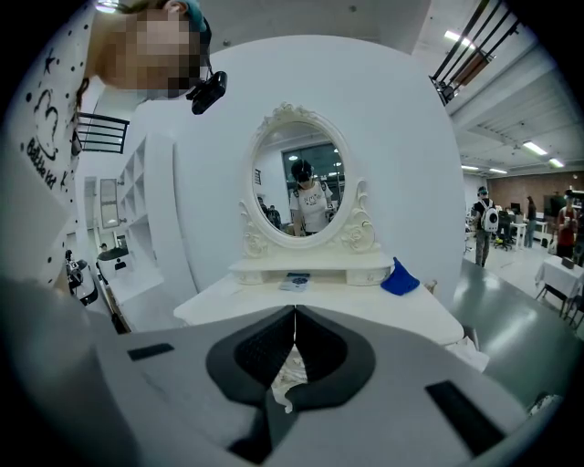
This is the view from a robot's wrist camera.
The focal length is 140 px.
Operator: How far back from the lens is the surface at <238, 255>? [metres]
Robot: About 0.798 metres.
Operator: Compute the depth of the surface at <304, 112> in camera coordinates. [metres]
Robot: About 0.510 metres.
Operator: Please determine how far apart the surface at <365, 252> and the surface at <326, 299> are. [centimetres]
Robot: About 27.6 centimetres.
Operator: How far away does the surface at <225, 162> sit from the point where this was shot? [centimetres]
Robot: About 71.0 centimetres.
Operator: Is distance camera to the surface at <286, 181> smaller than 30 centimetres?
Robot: No.
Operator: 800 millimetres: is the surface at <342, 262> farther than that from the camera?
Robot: No.
